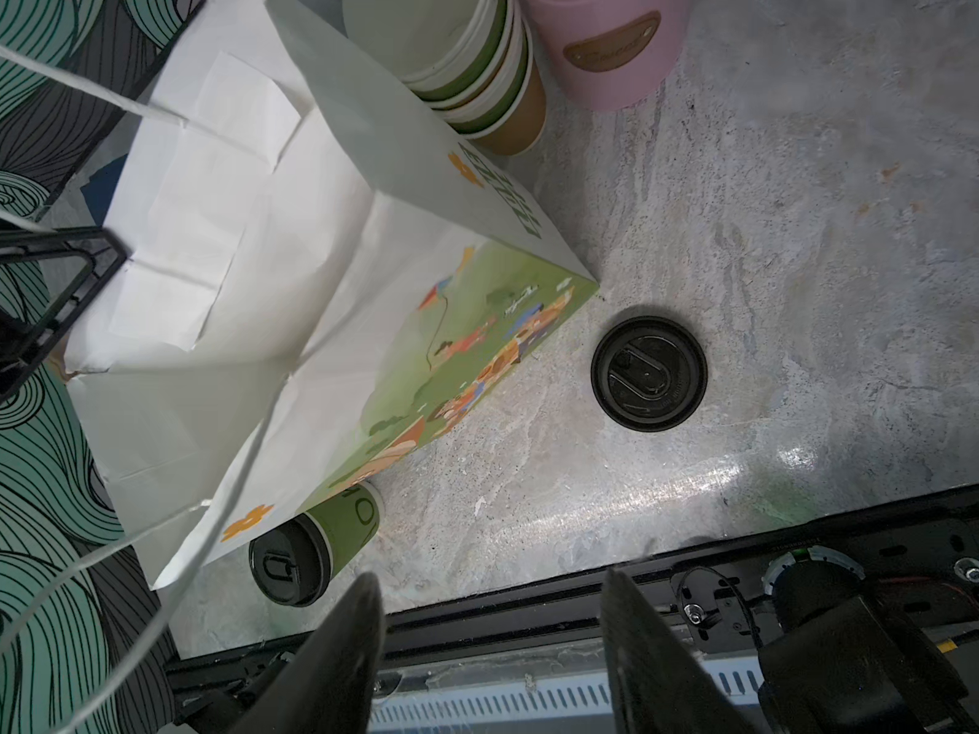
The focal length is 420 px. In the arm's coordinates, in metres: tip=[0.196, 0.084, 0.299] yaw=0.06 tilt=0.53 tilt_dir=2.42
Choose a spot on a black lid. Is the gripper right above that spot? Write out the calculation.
Black lid: pixel (647, 361)
Going straight down, the gripper lands at: (611, 394)
Error right in the picture ≈ 0.026 m
Error up in the picture ≈ 0.025 m
Picture right, in the arm's axes = (cos(yaw), sin(yaw)) = (cos(0.06), sin(0.06)) = (0.998, 0.060)
Picture up, in the arm's axes = (-sin(yaw), cos(yaw)) = (-0.060, 0.998)
Move = error right × picture right + error up × picture up = 0.026 × (0.998, 0.060) + 0.025 × (-0.060, 0.998) = (0.024, 0.027) m
New position = tip + move = (0.196, 0.084) + (0.024, 0.027) = (0.220, 0.111) m
Distance to move = √(0.024² + 0.027²) = 0.036 m
Lined up (within 0.02 m)? 0.036 ≥ 0.02, so no
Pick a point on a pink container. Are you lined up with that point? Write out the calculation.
Pink container: pixel (610, 39)
Going straight down, the gripper lands at: (611, 394)
Error right in the picture ≈ 0.001 m
Error up in the picture ≈ 0.213 m
Picture right, in the arm's axes = (cos(yaw), sin(yaw)) = (cos(0.06), sin(0.06)) = (0.998, 0.060)
Picture up, in the arm's axes = (-sin(yaw), cos(yaw)) = (-0.060, 0.998)
Move = error right × picture right + error up × picture up = 0.001 × (0.998, 0.060) + 0.213 × (-0.060, 0.998) = (-0.012, 0.213) m
New position = tip + move = (0.196, 0.084) + (-0.012, 0.213) = (0.184, 0.297) m
Distance to move = √((-0.012)² + 0.213²) = 0.213 m
Lined up (within 0.02 m)? 0.213 ≥ 0.02, so no
